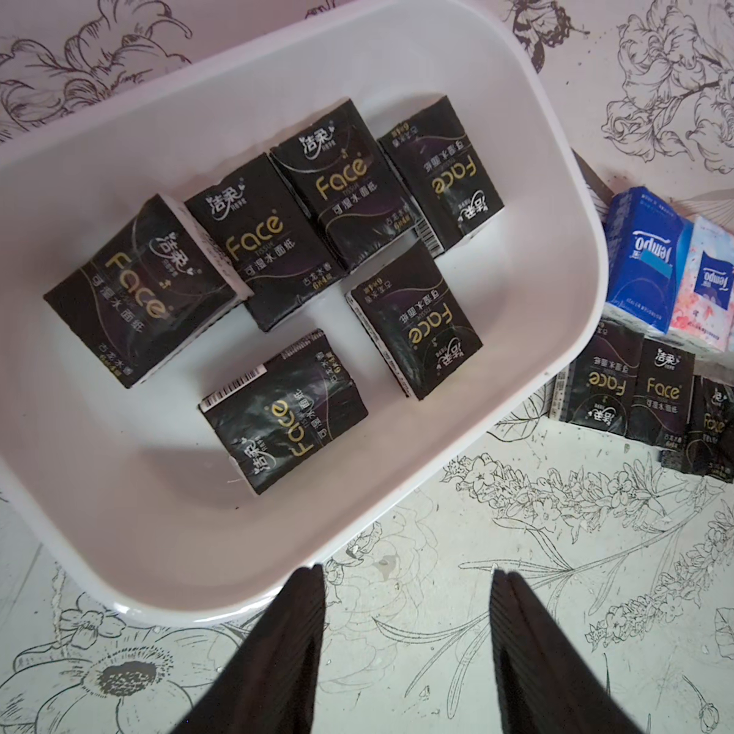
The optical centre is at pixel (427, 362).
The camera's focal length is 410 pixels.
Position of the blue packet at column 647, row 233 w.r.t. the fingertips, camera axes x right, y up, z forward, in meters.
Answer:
0.143, 0.122, 0.153
